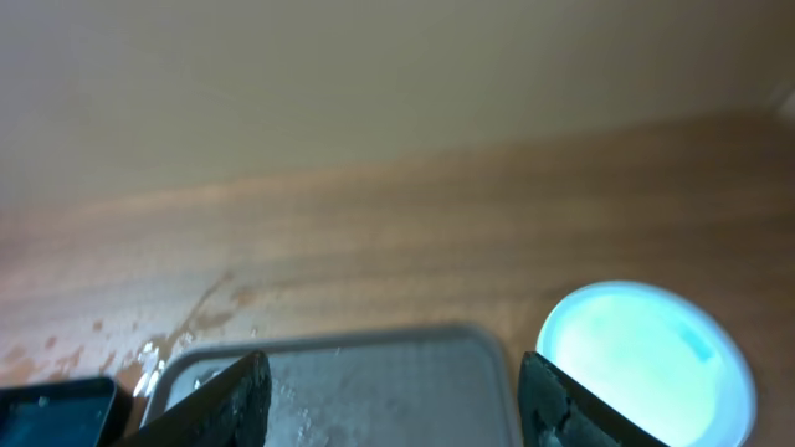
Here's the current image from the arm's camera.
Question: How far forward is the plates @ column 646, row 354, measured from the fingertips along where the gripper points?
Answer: Approx. 10.1 in

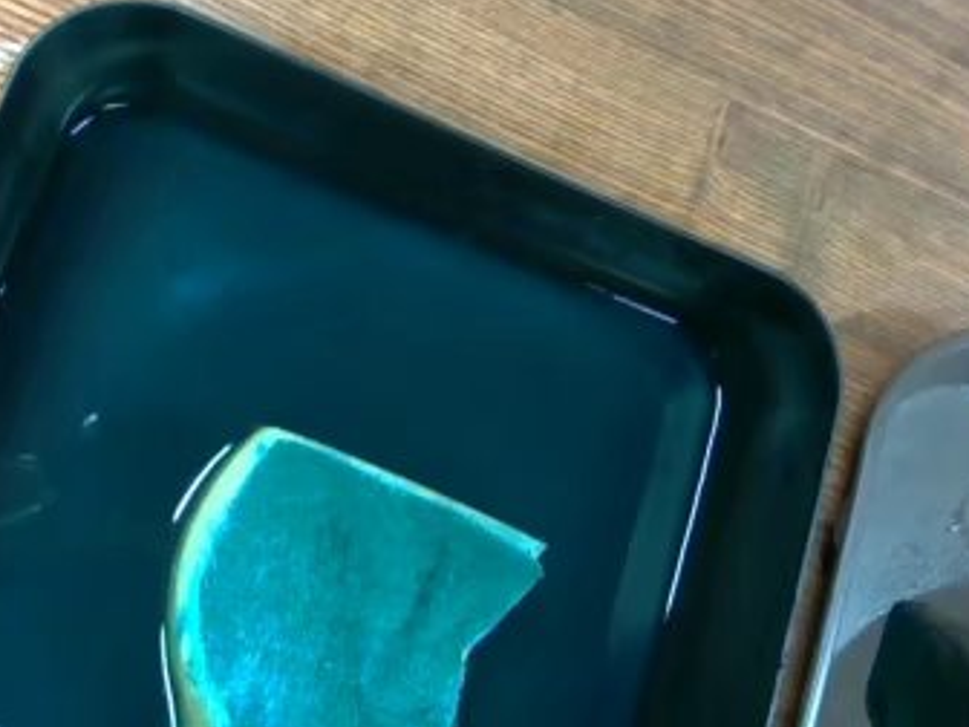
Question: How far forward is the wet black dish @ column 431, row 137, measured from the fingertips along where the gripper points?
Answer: Approx. 4.7 in

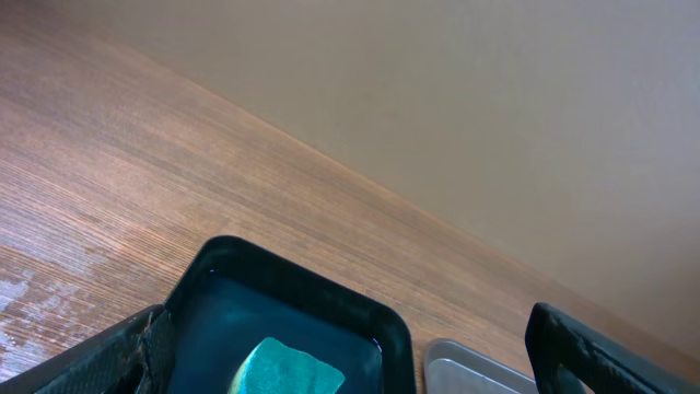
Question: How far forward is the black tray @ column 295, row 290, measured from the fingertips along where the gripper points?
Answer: Approx. 6.7 in

